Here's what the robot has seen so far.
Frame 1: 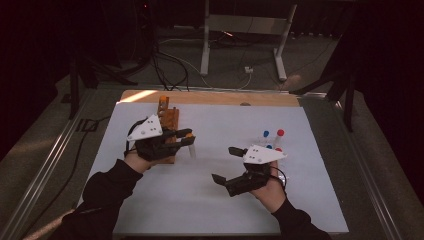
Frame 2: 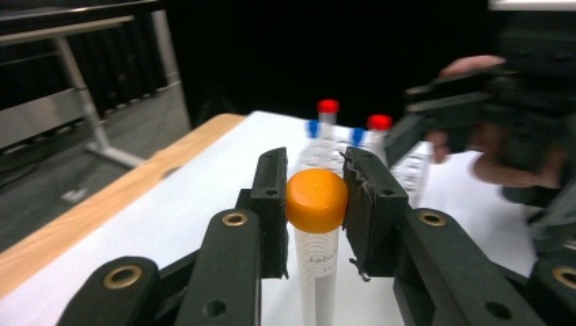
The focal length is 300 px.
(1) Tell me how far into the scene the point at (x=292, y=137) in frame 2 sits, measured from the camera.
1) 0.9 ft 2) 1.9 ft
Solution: 2
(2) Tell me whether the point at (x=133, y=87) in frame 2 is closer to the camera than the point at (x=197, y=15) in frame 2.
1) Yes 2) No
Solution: 2
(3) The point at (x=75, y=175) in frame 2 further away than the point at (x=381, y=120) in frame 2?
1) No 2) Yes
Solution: 2
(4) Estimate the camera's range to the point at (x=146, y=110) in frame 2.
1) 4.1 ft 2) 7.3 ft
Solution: 2
